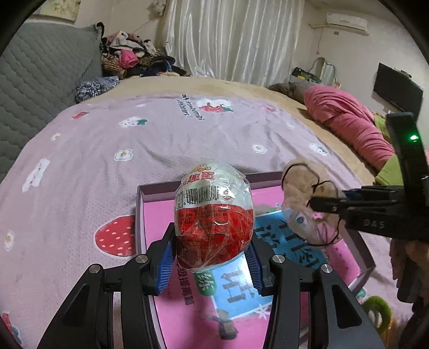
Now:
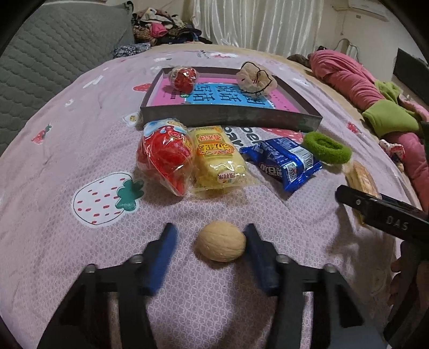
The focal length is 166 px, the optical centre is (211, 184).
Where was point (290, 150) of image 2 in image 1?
out of view
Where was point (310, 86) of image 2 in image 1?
[327, 154]
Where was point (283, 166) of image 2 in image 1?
out of view
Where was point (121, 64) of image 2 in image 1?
[77, 127]
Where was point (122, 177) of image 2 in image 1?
out of view
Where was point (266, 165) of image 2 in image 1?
out of view
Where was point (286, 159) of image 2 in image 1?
out of view
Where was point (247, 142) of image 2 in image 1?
out of view
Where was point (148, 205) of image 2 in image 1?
out of view
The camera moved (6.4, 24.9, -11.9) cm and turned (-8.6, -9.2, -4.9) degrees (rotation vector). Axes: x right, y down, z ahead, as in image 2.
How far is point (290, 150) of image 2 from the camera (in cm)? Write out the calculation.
Match in image 1: out of view, so can't triangulate
Depth by eye ≈ 16.2 cm
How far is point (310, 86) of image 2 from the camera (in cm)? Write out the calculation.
Match in image 1: (327, 154)
Lens distortion: too large to triangulate
Depth by eye ≈ 46.2 cm
